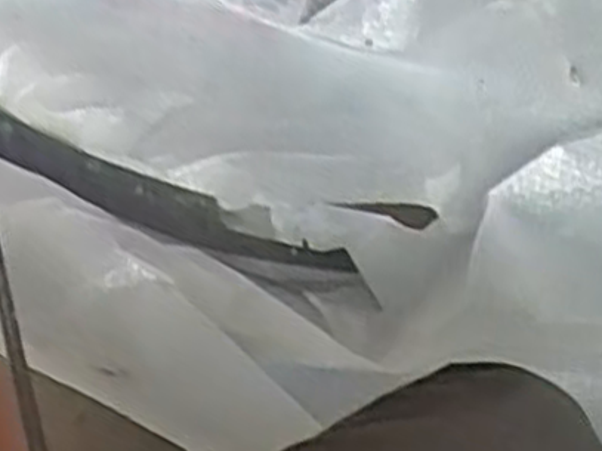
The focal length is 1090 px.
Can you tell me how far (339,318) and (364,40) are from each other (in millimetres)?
372

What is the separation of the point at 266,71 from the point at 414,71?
0.182 meters

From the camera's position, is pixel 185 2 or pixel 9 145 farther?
pixel 185 2

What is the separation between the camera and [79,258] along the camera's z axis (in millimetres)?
1018

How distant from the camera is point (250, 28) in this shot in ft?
4.349

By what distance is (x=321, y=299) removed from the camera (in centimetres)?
100.7

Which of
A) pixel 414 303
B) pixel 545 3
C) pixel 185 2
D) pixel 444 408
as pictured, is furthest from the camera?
pixel 185 2

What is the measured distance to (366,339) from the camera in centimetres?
98.5

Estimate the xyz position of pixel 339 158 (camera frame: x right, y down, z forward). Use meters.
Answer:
(0.038, -0.066, 1.080)

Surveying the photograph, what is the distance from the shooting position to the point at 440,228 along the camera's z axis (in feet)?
3.544

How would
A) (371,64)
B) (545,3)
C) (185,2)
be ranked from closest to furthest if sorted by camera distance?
(545,3)
(371,64)
(185,2)

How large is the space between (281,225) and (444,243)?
0.160 meters

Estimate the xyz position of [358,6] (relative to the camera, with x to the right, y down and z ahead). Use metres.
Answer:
(0.065, -0.246, 1.230)

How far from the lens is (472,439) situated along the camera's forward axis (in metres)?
0.498

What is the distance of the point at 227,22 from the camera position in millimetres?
1338

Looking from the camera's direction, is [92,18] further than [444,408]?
Yes

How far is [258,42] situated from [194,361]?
519 mm

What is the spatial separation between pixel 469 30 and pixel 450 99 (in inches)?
3.24

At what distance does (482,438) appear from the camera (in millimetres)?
501

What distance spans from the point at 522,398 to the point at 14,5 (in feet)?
2.863

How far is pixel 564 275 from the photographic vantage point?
101.4 centimetres

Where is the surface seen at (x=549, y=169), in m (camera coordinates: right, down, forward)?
(0.251, -0.057, 1.101)

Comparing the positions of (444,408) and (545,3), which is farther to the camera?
(545,3)
